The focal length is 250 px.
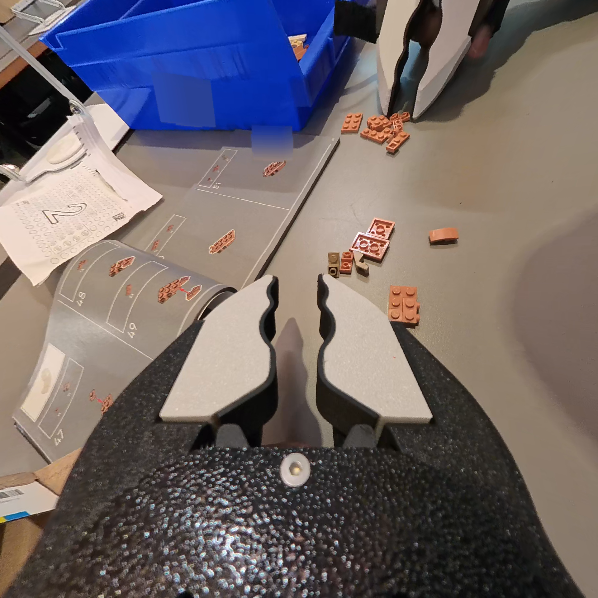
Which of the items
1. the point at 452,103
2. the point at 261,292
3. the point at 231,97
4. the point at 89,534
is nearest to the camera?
the point at 89,534

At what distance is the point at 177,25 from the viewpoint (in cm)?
20.1

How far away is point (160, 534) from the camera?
0.041 m

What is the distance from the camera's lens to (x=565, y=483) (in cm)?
10.9

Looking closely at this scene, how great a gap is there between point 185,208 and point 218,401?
23.3cm

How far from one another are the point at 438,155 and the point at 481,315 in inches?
5.43

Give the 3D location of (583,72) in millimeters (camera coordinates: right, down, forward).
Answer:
(230, -183, 203)

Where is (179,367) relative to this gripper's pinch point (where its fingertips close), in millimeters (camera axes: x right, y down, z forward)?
(-35, 31, -68)

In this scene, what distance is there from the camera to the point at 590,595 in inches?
3.75

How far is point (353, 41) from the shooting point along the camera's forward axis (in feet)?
1.013

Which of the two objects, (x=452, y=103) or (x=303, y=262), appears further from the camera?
(x=452, y=103)

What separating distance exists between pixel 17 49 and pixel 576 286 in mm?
636

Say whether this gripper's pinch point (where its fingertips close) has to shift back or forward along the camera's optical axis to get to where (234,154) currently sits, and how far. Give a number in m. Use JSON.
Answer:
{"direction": "forward", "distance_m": 0.123}

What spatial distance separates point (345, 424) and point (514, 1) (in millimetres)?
452

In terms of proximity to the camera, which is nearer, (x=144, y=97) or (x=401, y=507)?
(x=401, y=507)

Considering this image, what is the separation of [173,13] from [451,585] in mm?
327

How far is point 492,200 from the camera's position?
0.574ft

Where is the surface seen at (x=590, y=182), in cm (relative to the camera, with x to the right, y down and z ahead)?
(19.0, -7.6, 16.3)

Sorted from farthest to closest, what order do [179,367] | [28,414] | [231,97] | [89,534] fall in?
1. [231,97]
2. [28,414]
3. [179,367]
4. [89,534]

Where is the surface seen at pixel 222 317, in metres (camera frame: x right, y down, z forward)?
(-0.029, 0.007, 0.095)

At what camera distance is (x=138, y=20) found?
20.8 centimetres

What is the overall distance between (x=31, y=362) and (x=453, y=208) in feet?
1.180

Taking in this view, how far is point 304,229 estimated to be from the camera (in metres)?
0.205

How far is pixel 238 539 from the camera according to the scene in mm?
41

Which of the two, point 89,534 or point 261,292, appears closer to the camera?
point 89,534

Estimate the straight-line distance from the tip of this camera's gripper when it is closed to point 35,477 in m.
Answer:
0.214

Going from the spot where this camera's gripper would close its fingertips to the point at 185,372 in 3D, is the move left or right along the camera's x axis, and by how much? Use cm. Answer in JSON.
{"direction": "left", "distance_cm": 3.2}
